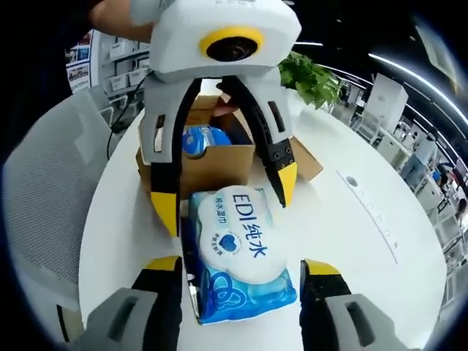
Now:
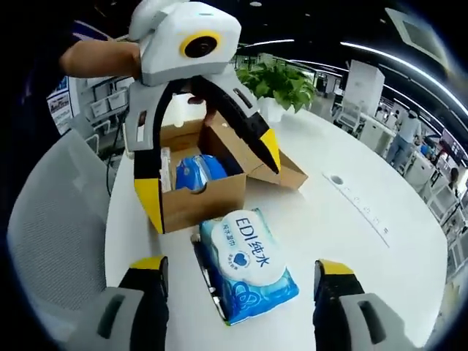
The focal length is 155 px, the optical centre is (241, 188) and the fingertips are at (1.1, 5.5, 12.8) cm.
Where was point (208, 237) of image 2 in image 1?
[194, 209]
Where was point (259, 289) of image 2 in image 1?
[247, 288]
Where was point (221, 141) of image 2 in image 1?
[237, 119]
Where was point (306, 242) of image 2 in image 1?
[311, 239]
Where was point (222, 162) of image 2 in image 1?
[230, 135]
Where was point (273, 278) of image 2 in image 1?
[268, 276]
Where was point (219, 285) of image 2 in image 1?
[199, 273]
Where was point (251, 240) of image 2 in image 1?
[248, 221]
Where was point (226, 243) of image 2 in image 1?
[214, 220]
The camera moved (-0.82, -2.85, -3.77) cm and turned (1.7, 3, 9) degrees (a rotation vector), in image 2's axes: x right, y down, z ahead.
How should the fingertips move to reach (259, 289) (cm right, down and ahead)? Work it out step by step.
In image 1: (247, 288)
Lens distortion: too large to triangulate
Estimated depth ≈ 13.8 cm
Right of the camera ≈ 2.0 cm
Down from the camera ≈ 10.9 cm
From the fingertips = (right, down, depth) − fingertips = (2.0, 10.9, 13.8) − (1.1, 5.5, 12.8) = (0.9, 5.4, 1.0) cm
Between the fingers? no
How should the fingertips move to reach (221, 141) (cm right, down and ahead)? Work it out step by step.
In image 1: (237, 119)
Lens distortion: too large to triangulate
Estimated depth ≈ 30.9 cm
Right of the camera ≈ -4.1 cm
Down from the camera ≈ -9.7 cm
From the fingertips = (right, down, depth) − fingertips = (-4.1, -9.7, 30.9) − (1.1, 5.5, 12.8) = (-5.2, -15.2, 18.1) cm
Between the fingers? no
